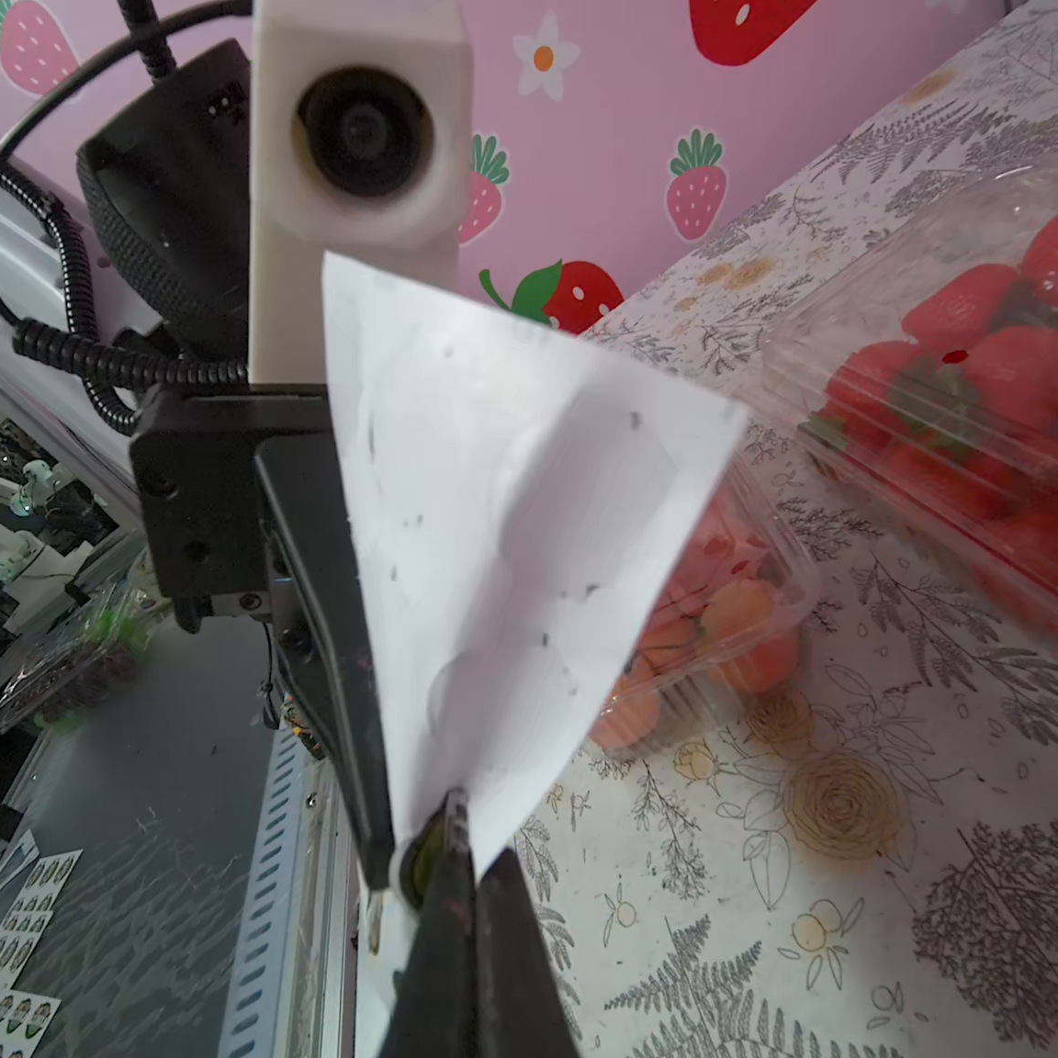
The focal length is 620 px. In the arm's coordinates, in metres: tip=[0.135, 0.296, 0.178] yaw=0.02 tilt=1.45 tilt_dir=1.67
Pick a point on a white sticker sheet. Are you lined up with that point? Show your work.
White sticker sheet: pixel (508, 498)
Where the gripper would land if lowered straight down: (476, 892)
Gap right in the picture ≈ 0.036 m
Gap up in the picture ≈ 0.005 m
Picture right, in the arm's axes = (cos(yaw), sin(yaw)) = (cos(0.02), sin(0.02)) = (1.000, 0.020)
Picture up, in the arm's axes = (-sin(yaw), cos(yaw)) = (-0.020, 1.000)
Move = gap right × picture right + gap up × picture up = 0.036 × (1.000, 0.020) + 0.005 × (-0.020, 1.000) = (0.036, 0.006) m
Goal = tip + move = (0.135, 0.296) + (0.036, 0.006) = (0.171, 0.302) m
Length of the move = √(0.036² + 0.006²) = 0.036 m
Lined up (within 0.02 m)? 0.036 ≥ 0.02, so no
